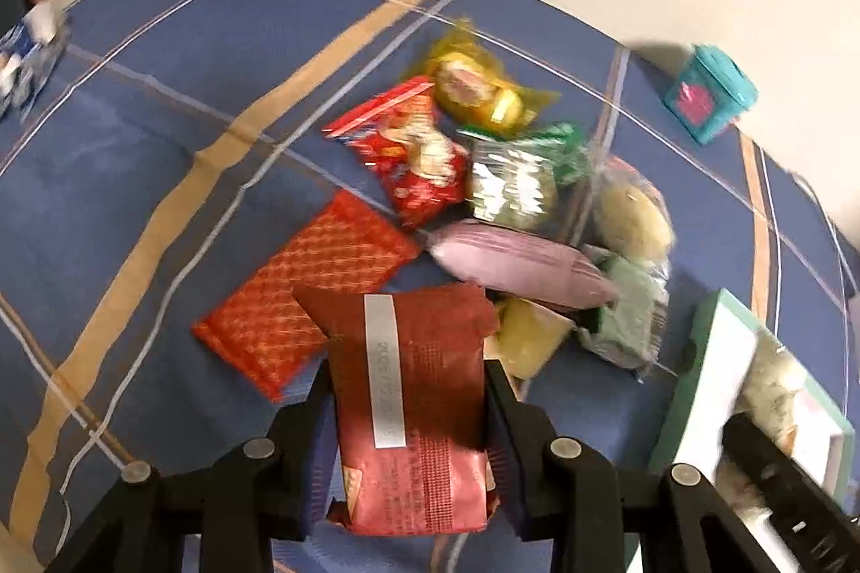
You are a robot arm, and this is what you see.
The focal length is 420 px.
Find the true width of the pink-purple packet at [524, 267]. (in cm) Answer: 3.3 cm
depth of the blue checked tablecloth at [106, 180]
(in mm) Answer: 226 mm
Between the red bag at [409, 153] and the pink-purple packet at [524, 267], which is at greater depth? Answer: The red bag
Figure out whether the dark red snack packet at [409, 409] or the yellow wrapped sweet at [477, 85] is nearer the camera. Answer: The dark red snack packet
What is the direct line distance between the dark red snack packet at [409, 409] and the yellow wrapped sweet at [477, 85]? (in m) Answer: 0.228 m
